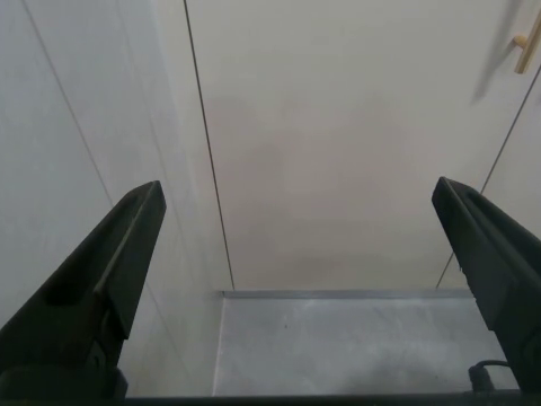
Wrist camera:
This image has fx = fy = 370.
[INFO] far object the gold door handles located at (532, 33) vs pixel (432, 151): Pixel (432, 151)
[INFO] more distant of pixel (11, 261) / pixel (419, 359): Pixel (419, 359)
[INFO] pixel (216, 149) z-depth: 49 cm
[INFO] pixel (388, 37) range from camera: 39 cm
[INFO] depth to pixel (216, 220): 60 cm
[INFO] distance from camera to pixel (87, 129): 24 cm
